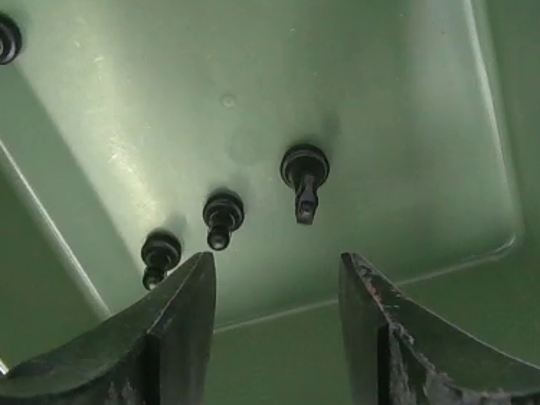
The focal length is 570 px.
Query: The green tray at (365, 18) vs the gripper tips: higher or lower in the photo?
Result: Higher.
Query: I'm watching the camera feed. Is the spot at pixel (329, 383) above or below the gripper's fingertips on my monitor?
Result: Below.
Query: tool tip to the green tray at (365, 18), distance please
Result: 0.089 meters.
